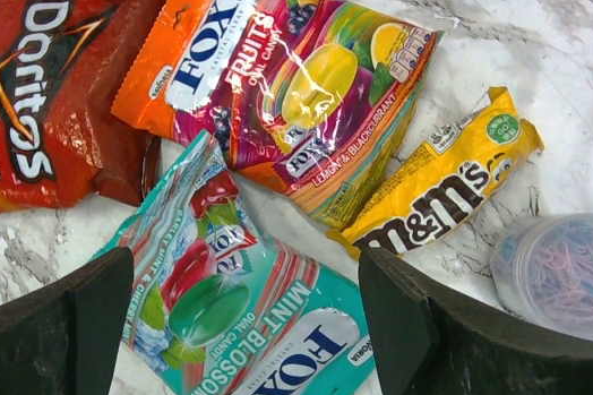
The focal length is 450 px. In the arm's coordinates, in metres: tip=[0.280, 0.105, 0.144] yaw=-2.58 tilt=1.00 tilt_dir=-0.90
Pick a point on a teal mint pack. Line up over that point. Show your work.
Teal mint pack: at (247, 327)
Where the gripper would land: (275, 252)
Gap right in the image ≈ -0.017 m
Gap up in the image ≈ -0.040 m
Image right, in the arm's axes = (cos(yaw), sin(yaw)) = (cos(-2.58), sin(-2.58)) = (-0.846, -0.533)
Image up, in the arm's axes = (-sin(yaw), cos(yaw)) = (0.533, -0.846)
Move = gap right × image right + gap up × image up = -0.017 × (-0.846, -0.533) + (-0.040) × (0.533, -0.846) = (-0.007, 0.043) m
Goal = tip + move = (0.280, 0.105) + (-0.007, 0.043) = (0.273, 0.148) m
Distance to move = √((-0.007)² + 0.043²) = 0.044 m
Lined up already (within 0.02 m)? 0.044 ≥ 0.02, so no
